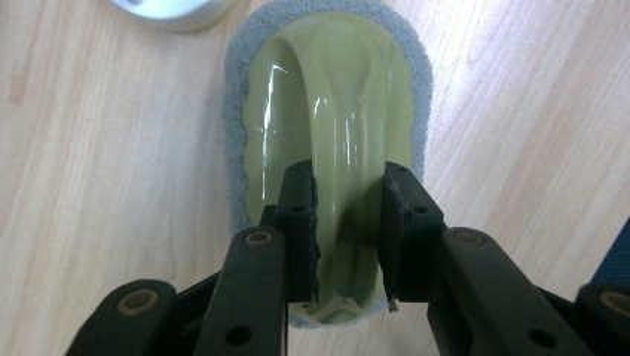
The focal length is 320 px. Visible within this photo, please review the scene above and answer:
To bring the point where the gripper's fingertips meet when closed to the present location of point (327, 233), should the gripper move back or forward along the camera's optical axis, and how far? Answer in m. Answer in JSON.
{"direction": "back", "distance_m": 0.019}

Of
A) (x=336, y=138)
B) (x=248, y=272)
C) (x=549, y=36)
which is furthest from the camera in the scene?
(x=549, y=36)

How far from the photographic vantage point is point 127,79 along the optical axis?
0.563 ft

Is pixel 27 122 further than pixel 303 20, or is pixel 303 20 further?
pixel 27 122

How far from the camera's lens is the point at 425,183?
183 mm

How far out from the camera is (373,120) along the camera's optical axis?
95 mm

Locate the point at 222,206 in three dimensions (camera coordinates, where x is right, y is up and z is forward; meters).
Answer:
(-0.054, -0.017, 0.187)

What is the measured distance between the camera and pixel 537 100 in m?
0.172

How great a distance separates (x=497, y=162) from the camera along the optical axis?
18.0cm

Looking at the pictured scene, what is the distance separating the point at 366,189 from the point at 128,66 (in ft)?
0.493

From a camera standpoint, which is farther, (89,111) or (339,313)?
(89,111)

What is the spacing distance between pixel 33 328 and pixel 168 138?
0.158m

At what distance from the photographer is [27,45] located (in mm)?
168

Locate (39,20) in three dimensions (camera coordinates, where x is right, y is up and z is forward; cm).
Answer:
(-14.2, 8.2, 16.5)

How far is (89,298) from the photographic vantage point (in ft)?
0.662

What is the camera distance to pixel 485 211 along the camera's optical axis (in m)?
0.187

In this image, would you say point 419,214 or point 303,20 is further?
point 303,20

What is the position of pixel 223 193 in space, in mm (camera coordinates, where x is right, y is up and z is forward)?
(-53, -9, 185)

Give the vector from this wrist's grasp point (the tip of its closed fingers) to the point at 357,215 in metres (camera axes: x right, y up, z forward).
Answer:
(0.003, -0.004, -0.018)

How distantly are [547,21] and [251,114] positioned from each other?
0.161 m

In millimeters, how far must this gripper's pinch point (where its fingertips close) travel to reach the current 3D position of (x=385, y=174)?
22

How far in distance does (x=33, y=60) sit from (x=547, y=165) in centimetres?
28.5

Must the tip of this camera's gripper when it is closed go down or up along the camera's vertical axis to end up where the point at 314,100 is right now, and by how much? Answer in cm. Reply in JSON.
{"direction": "up", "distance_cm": 3.0}

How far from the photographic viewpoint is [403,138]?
117 millimetres

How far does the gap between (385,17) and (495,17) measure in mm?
81

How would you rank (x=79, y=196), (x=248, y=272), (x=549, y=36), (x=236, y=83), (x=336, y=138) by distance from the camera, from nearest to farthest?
1. (x=248, y=272)
2. (x=336, y=138)
3. (x=236, y=83)
4. (x=549, y=36)
5. (x=79, y=196)

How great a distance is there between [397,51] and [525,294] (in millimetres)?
81
